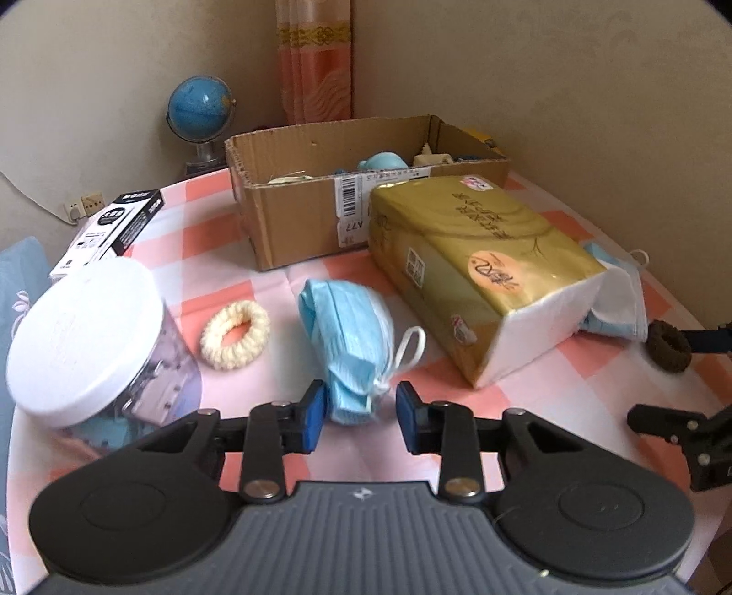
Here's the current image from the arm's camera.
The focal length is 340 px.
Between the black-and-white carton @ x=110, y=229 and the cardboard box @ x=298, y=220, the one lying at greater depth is the black-and-white carton.
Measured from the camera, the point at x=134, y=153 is 90.1 centimeters away.
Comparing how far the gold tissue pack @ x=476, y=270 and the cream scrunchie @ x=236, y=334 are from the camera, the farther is the cream scrunchie.
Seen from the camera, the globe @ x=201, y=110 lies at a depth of 77.8 centimeters.
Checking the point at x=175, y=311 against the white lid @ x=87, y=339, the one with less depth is the white lid @ x=87, y=339.
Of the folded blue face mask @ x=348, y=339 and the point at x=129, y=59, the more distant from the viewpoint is the point at x=129, y=59.
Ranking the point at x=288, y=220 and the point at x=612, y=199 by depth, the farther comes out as the point at x=612, y=199.
